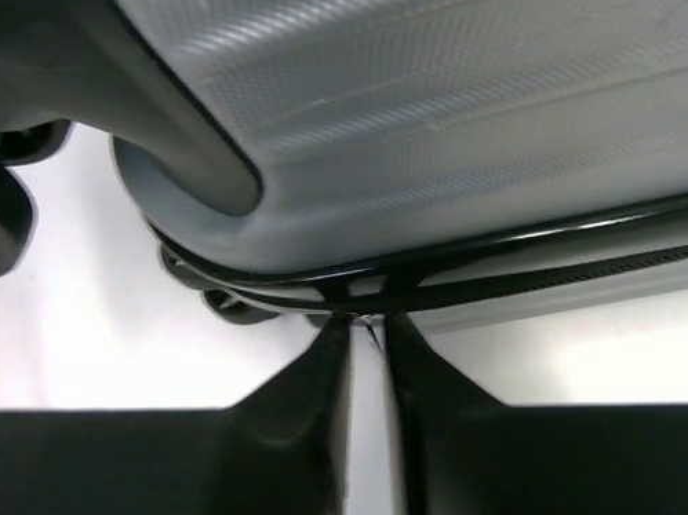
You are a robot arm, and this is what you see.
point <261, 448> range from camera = 1.6 in
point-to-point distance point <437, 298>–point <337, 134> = 2.0 in
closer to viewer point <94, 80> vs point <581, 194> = Point <94, 80>
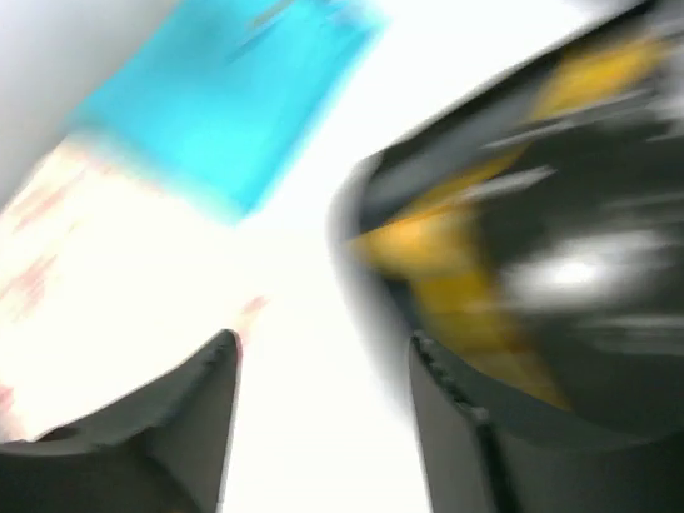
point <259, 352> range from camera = 17.5 in
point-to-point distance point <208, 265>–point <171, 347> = 3.1 in
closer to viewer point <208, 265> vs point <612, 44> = Point <612, 44>
